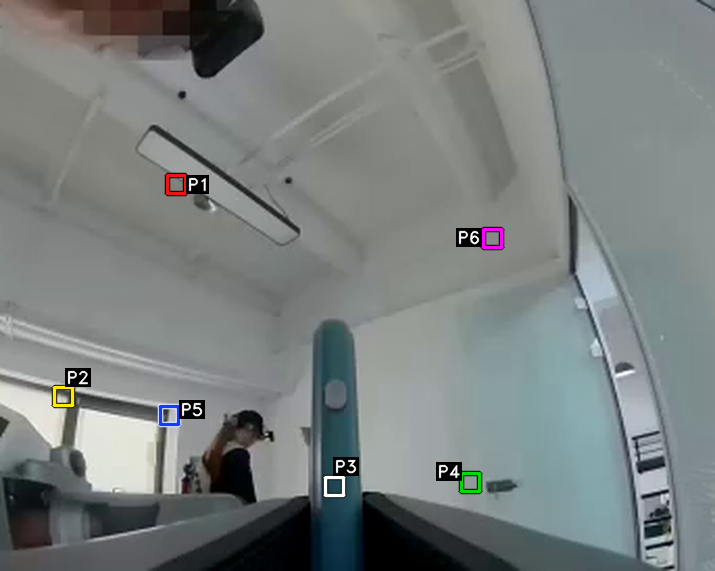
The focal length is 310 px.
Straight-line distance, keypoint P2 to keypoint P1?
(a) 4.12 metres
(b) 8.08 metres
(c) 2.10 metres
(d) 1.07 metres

(c)

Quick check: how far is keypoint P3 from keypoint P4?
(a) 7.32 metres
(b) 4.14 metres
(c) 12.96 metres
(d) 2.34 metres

(d)

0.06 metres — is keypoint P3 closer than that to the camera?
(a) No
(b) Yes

(a)

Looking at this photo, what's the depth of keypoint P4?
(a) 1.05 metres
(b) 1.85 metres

(b)

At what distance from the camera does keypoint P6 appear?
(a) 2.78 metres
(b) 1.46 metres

(a)

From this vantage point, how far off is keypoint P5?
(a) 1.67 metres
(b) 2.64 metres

(b)

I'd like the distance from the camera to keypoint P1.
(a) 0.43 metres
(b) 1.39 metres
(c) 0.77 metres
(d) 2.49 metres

(d)

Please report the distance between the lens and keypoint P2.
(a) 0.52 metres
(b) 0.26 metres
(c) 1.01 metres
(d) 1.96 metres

(d)

